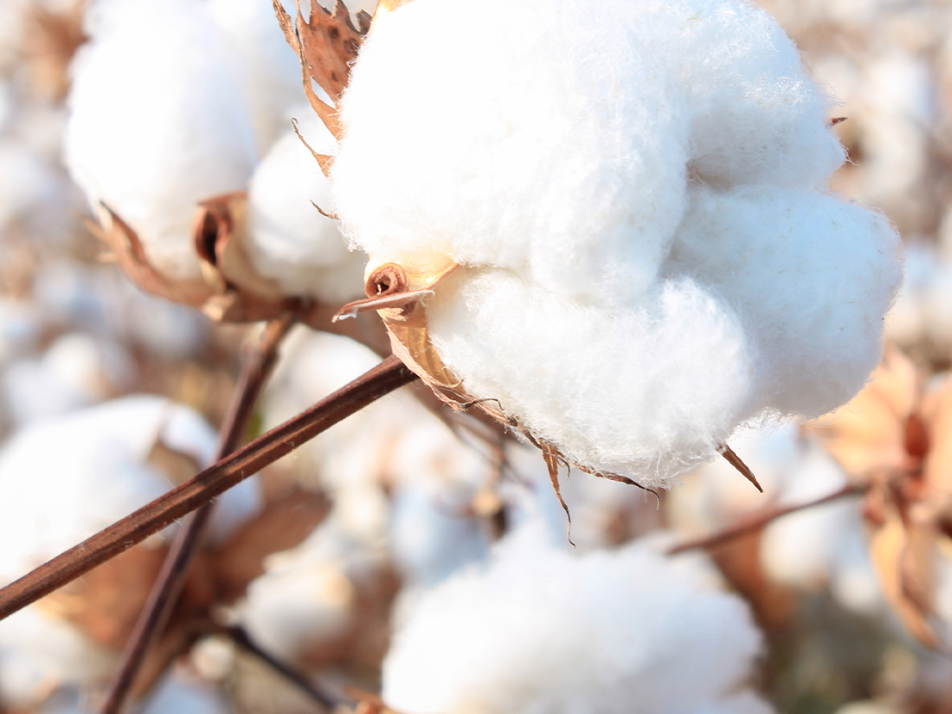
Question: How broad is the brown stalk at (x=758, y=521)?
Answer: 0.3 cm

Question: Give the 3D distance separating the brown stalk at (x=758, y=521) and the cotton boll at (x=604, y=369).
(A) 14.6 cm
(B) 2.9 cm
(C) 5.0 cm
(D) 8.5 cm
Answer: A

